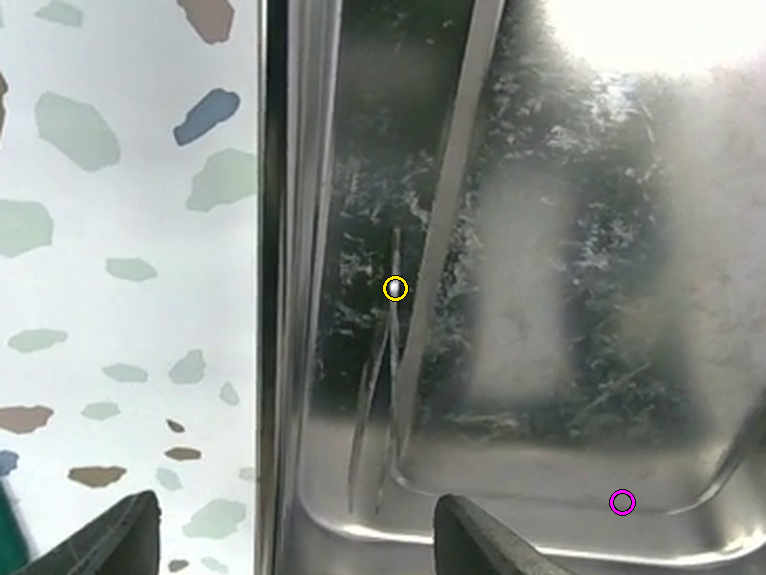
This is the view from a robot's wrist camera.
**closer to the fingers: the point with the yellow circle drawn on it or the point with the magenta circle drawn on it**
the point with the yellow circle drawn on it

